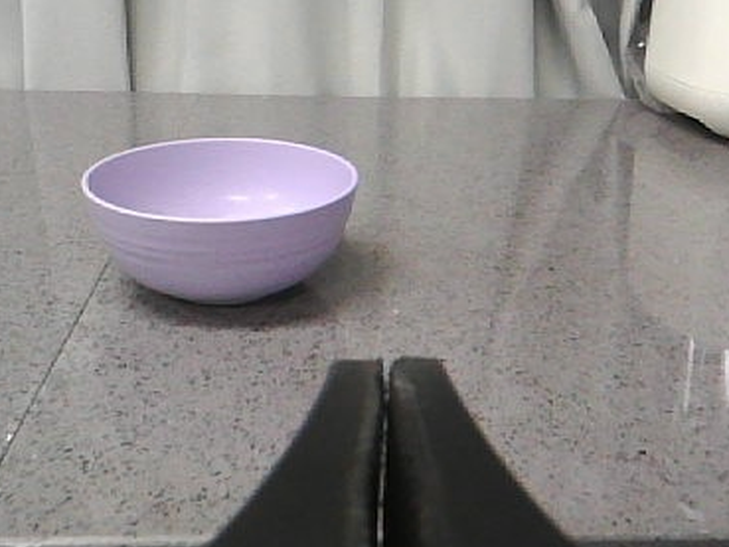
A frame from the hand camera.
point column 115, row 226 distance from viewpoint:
447 mm
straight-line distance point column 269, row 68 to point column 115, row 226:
505 mm
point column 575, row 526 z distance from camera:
337 mm
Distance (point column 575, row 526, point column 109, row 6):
700 mm
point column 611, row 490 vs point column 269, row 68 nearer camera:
point column 611, row 490
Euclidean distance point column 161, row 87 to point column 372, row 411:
865 mm
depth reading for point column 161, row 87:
925 mm
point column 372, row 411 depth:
103 mm
